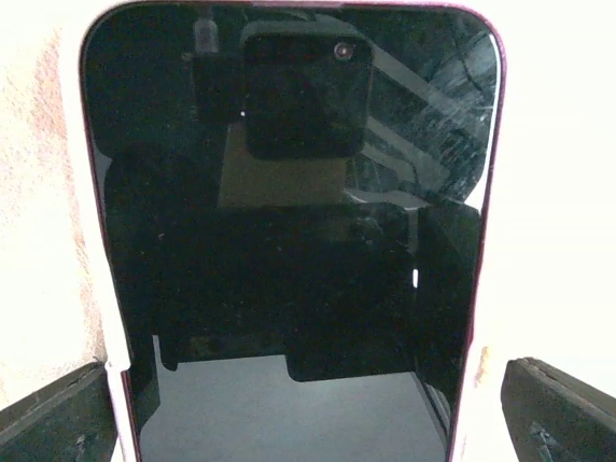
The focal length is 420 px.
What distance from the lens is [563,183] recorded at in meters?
0.09

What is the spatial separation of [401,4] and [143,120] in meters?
0.05

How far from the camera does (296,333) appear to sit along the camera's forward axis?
0.305 feet

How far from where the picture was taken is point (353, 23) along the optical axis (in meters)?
0.08

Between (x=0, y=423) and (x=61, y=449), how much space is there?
1.4cm

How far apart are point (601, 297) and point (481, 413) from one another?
1.60 inches

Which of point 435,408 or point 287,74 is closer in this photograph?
point 287,74

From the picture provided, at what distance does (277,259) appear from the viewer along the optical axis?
88mm

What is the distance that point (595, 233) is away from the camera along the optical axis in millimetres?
94

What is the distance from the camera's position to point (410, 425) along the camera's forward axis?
0.10 metres

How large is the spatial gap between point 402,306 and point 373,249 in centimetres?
1.6

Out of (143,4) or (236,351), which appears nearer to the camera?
(143,4)

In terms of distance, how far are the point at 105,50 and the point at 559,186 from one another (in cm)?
9.4

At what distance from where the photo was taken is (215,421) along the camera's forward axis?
0.322 ft

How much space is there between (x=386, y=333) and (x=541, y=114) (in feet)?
0.18

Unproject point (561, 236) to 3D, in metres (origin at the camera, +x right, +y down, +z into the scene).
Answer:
(0.057, 0.001, 0.094)

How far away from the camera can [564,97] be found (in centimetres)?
8.4

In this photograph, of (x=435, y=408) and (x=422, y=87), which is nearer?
(x=422, y=87)

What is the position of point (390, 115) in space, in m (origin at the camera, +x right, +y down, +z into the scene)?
(0.016, -0.022, 0.081)

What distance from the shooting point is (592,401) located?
69 millimetres

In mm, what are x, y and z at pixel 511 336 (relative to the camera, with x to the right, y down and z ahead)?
(49, 25, 100)
